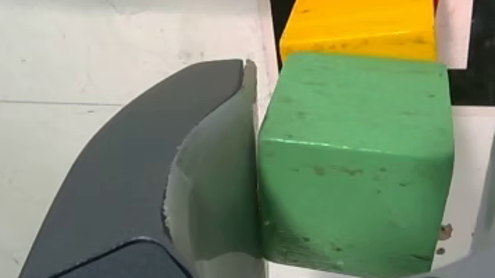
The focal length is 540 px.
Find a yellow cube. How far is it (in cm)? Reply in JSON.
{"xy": [380, 15], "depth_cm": 14.3}
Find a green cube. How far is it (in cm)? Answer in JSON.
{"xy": [355, 157], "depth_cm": 10.3}
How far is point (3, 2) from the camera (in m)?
0.260
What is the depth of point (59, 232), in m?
0.079
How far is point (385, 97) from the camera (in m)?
0.115
